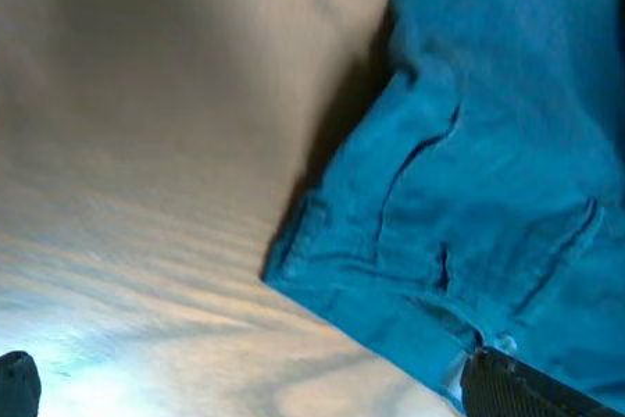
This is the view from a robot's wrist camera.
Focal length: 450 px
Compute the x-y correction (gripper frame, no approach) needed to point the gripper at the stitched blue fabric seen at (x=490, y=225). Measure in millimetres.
Right by 175 millimetres and down by 81 millimetres.
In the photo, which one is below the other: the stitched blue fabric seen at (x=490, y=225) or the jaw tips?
The jaw tips.
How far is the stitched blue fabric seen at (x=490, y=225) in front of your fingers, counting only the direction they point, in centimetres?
About 22.0 centimetres.
